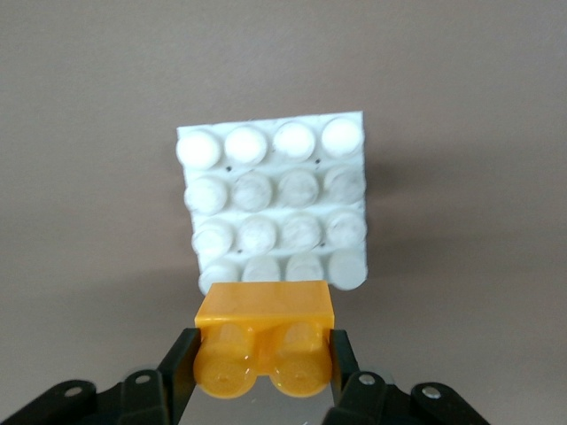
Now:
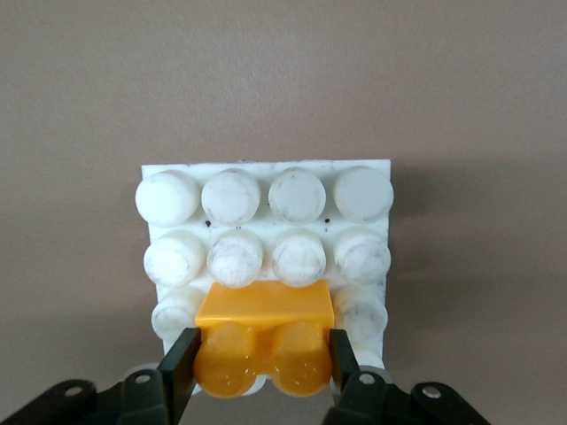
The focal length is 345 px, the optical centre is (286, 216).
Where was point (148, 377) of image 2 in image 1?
on the gripper
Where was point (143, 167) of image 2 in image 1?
[178, 129]
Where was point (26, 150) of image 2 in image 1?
[89, 121]
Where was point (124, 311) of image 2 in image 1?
[167, 242]
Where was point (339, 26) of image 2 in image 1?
[319, 15]
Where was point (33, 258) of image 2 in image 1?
[96, 204]
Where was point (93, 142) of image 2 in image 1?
[140, 112]
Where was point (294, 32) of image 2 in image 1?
[286, 21]
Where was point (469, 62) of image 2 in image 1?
[416, 38]
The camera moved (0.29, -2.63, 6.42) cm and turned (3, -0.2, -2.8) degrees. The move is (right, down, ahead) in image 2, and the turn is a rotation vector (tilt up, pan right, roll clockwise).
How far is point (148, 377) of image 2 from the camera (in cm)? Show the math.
In image 1: it moves with the camera, so can't triangulate
Estimated depth ~ 11.4 cm
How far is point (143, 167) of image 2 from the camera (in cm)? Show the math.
In image 1: (178, 129)
Lens distortion: small
Without the rotation = (178, 129) rotated by (-3, 0.2, 2.8) degrees = (184, 143)
Disparity in x = 184 - 143 = 41 px
Pixels from centre = 184 - 286 = -102 px
Depth = (focal length * move right - pixels from centre * move ahead) / disparity = (345 * 0.29 - (-102) * 6.42) / 41 = (100.05 - (-654.84)) / 41 = 754.89 / 41 = 18.4 cm
